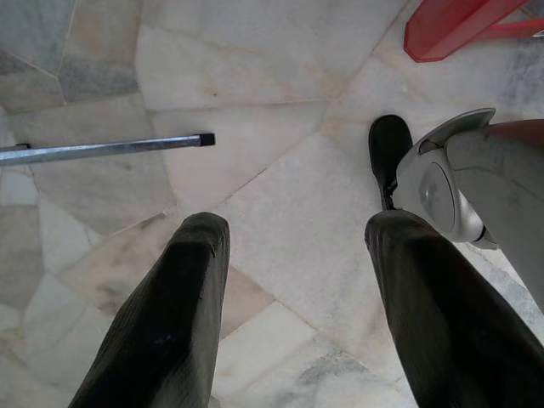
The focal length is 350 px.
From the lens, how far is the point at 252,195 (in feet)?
2.168

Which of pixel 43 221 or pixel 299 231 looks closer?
pixel 299 231

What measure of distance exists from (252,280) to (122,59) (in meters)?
0.489

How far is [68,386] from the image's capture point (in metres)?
0.890

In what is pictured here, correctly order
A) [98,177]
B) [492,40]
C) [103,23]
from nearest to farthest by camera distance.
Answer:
[492,40] < [103,23] < [98,177]

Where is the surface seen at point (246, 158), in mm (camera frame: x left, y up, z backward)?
(57, 82, -646)

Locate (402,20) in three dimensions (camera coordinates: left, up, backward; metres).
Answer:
(-0.207, 0.298, -0.562)

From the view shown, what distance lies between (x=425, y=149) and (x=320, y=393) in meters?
0.632

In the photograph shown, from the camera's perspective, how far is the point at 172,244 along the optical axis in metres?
0.076

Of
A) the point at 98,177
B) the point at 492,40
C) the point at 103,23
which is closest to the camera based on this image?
the point at 492,40

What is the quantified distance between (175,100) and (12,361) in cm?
83.8

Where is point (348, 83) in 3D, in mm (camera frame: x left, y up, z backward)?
(-124, 205, -596)

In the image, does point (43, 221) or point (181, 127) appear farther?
point (43, 221)

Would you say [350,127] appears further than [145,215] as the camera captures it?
No

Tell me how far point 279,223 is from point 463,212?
0.427m

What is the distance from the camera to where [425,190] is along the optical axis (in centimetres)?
32.9

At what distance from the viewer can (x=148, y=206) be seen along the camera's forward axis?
2.292 feet

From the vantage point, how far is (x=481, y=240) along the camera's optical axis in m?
0.279

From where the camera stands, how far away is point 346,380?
0.724 meters

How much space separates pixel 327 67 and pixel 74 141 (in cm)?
51.8

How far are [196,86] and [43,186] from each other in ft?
1.341

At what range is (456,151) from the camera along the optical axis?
0.839 ft

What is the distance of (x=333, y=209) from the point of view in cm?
64.5
